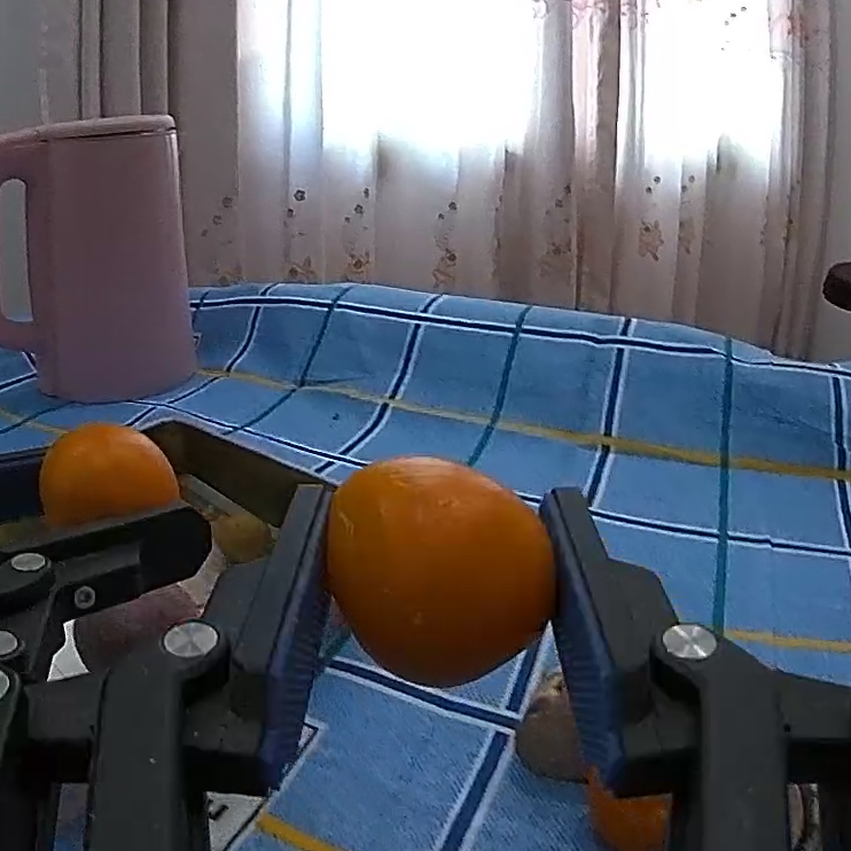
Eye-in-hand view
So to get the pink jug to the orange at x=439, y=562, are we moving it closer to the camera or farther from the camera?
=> closer
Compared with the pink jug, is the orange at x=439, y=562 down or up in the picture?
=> down
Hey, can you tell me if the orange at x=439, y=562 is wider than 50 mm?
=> no
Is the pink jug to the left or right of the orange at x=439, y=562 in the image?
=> left
